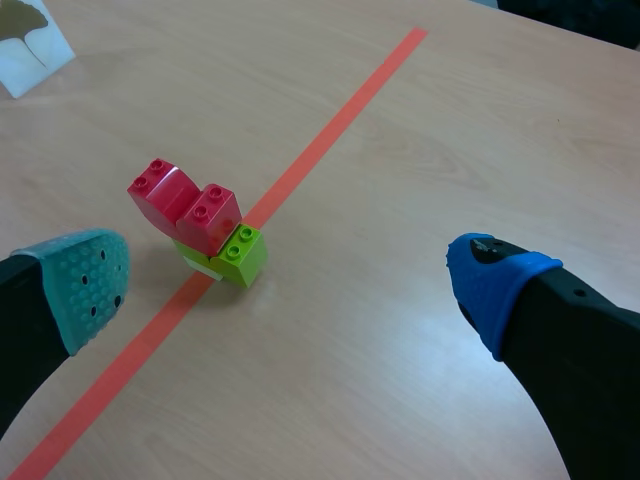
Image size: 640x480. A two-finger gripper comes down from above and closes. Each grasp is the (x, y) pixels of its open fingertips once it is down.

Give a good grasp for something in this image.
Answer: [[167, 265], [225, 173]]

